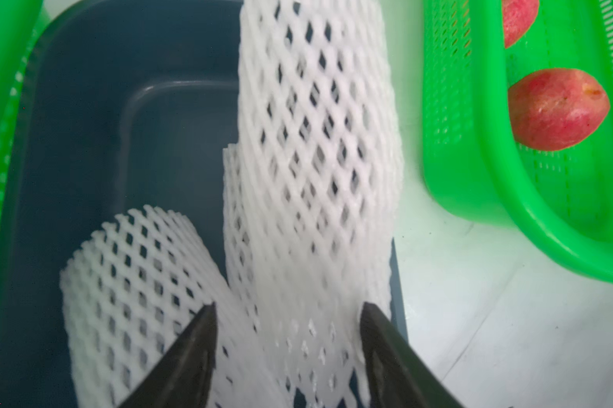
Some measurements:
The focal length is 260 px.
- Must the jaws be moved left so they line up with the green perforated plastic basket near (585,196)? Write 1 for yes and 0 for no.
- 0
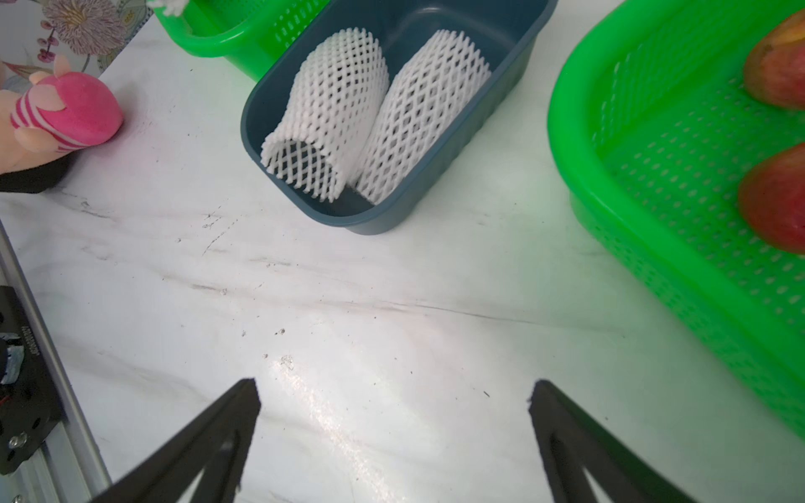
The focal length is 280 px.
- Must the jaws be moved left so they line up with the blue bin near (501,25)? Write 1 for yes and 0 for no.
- 0
